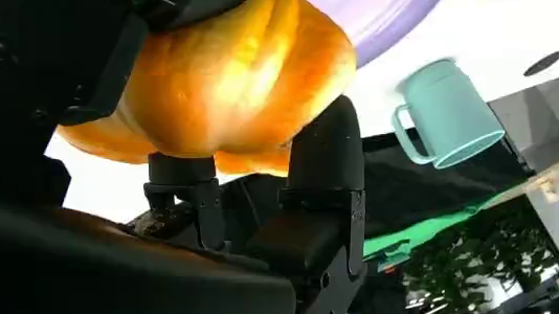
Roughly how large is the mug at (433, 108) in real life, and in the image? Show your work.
Physical size ≈ 10.7 cm
Opposite edges: (411, 76), (467, 158)
Apparent size = √((467 - 411)² + (158 - 76)²) = 99 px
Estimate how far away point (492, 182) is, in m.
1.007
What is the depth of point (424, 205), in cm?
94.8
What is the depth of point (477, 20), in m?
0.368
